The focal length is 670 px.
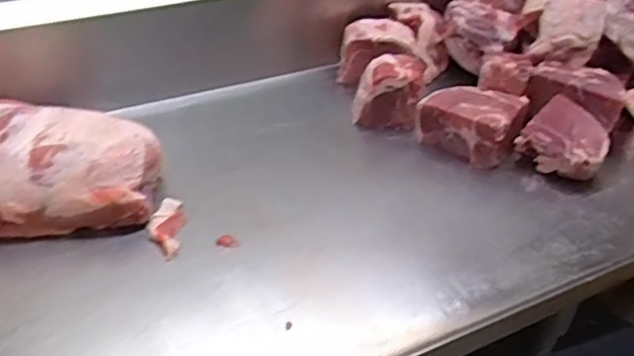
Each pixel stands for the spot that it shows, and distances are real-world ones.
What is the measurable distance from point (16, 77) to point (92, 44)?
169 millimetres

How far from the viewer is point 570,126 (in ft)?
3.522

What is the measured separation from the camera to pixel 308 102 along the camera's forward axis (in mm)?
1240

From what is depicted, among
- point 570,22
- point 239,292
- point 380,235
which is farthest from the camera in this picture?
point 570,22

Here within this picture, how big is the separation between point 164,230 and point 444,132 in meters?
0.481

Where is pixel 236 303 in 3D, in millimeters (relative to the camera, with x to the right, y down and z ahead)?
(-96, 151, 805)

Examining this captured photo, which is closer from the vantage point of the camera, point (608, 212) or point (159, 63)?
point (608, 212)

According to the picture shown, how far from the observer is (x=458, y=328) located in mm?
801

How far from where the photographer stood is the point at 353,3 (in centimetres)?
126.4

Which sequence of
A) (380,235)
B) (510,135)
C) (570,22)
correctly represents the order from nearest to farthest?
(380,235), (510,135), (570,22)

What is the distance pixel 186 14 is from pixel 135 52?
4.68 inches

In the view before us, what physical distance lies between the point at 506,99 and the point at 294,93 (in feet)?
1.228

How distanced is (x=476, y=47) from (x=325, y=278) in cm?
59.7

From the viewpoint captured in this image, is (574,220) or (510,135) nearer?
(574,220)

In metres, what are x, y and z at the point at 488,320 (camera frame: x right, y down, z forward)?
(0.208, 0.173, 0.812)

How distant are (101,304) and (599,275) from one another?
0.644m

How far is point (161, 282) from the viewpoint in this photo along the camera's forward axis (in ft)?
2.739

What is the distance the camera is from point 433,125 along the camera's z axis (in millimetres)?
1100

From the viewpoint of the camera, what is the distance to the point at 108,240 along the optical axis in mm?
899

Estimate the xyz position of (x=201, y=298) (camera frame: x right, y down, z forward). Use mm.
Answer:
(-141, 147, 819)

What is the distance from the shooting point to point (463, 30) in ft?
4.052

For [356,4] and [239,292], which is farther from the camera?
[356,4]

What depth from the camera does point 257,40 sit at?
4.123 feet
